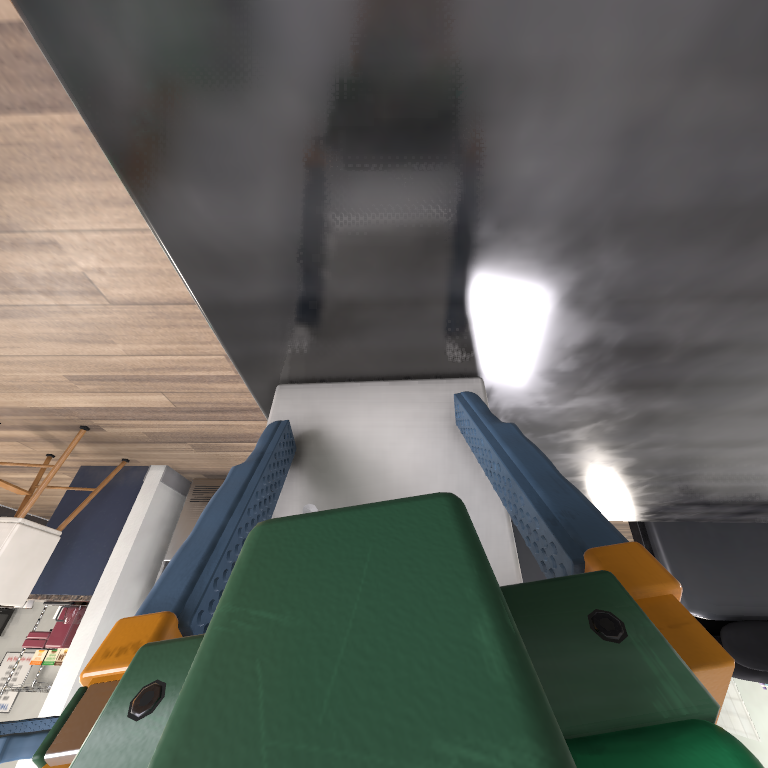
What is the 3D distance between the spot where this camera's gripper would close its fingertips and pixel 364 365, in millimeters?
33

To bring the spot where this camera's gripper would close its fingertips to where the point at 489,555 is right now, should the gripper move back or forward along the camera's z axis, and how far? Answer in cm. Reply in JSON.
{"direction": "back", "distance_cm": 3.3}

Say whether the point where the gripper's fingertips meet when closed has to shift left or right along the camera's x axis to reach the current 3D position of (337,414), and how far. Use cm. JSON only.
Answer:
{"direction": "left", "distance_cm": 2.0}

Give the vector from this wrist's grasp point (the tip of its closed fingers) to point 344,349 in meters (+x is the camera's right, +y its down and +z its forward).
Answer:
(-0.015, -0.036, 0.005)

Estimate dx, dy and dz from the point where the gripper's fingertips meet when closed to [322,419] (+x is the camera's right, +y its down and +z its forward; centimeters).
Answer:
(-2.8, 0.0, 1.2)

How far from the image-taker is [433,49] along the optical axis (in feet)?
0.272

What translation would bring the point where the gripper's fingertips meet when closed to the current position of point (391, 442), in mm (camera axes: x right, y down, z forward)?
(9, 11, 0)

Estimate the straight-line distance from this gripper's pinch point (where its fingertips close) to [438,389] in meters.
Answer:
0.042

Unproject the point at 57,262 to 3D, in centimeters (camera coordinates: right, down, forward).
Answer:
(-114.6, -42.7, 117.9)

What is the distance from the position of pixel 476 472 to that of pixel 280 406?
0.109 m

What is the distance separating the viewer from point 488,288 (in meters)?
0.140

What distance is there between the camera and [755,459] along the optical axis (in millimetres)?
269

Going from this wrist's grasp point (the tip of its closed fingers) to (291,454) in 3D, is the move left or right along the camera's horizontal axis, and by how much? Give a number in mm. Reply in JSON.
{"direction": "left", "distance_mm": 39}

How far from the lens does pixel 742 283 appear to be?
13.6cm

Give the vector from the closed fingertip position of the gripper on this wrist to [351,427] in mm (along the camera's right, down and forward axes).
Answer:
(-12, 4, 7)

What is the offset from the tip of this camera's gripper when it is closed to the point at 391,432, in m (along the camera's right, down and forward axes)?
(0.009, 0.006, 0.003)

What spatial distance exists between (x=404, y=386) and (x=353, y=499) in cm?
6.7

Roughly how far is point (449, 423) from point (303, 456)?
0.247 feet

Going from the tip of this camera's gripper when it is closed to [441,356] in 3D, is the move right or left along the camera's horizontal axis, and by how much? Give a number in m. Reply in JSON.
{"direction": "right", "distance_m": 0.035}

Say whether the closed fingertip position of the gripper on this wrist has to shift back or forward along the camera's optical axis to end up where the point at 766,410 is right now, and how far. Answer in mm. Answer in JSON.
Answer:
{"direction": "forward", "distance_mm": 43}
